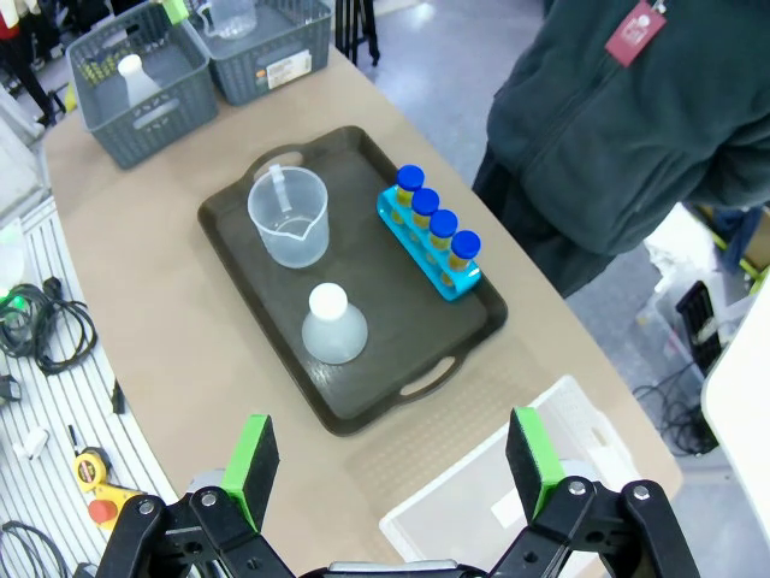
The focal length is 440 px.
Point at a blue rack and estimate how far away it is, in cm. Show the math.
Pixel: (415, 240)
Edge pixels: (389, 189), (468, 291)
Span in pixels = √((468 − 389)² + (291 − 189)²) = 129 px
Real span ≈ 17.3 cm
Depth = focal length × real span ÷ span in pixels = 440 × 17.3 ÷ 129 = 59.0 cm
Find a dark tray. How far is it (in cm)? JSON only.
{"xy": [418, 330], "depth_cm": 57.7}
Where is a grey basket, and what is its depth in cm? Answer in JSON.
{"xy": [132, 133], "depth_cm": 57.4}
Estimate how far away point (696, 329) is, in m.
1.39
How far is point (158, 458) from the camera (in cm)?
49.9
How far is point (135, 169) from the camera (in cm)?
63.7
